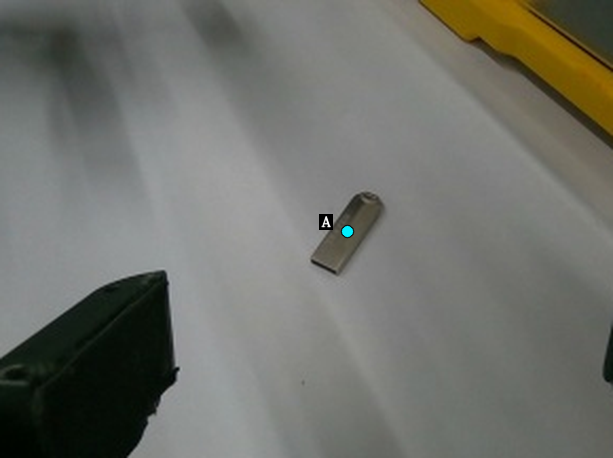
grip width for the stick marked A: 0.014 m
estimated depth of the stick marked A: 0.184 m
